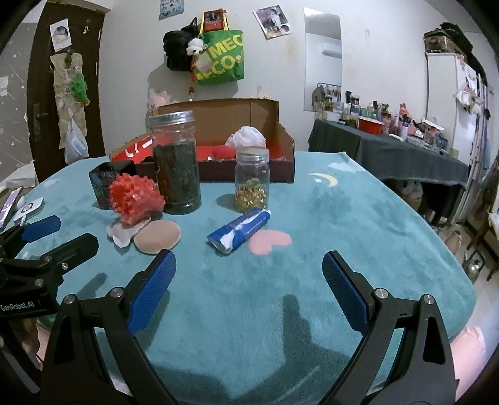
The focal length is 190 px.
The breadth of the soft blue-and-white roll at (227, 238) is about 2.4 centimetres.
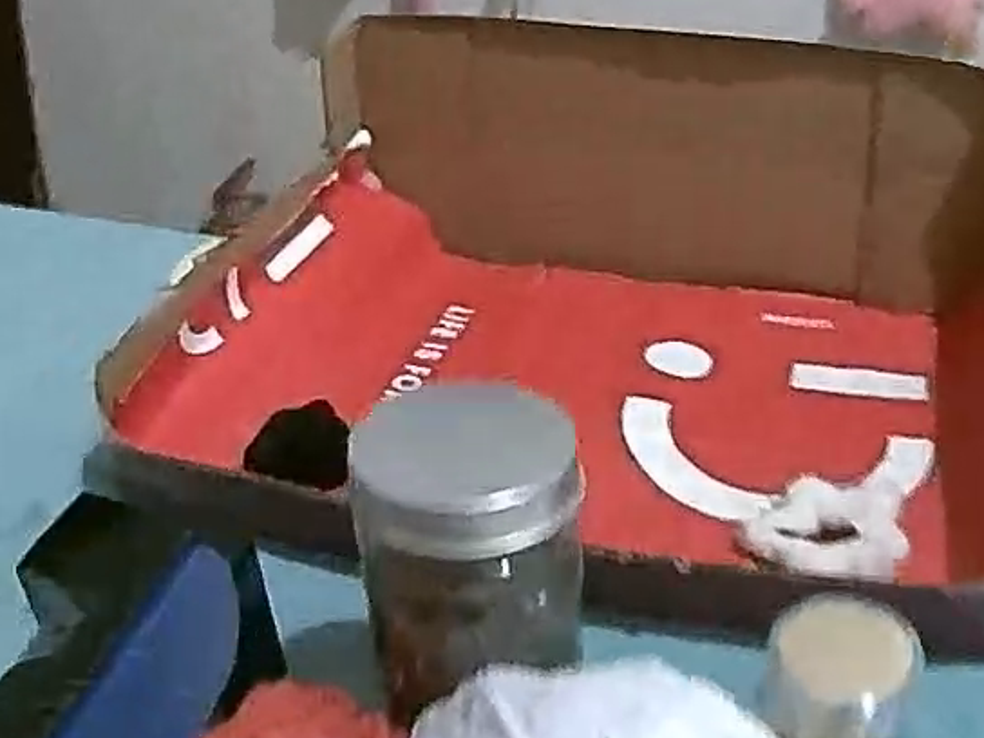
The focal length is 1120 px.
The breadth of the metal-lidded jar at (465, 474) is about 5.2 centimetres.
